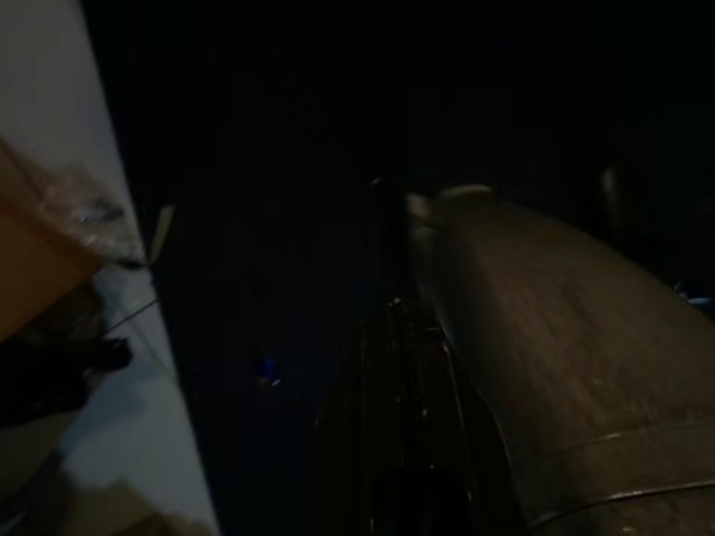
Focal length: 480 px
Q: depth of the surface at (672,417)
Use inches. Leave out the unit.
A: 3.9
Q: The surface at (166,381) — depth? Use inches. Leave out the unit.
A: 30.3
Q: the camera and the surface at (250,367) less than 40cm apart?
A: Nope.
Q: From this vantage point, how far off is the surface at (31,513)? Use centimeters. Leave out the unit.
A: 82.3
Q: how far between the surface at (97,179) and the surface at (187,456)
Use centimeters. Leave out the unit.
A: 46.2
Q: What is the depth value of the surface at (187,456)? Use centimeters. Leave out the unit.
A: 79.8
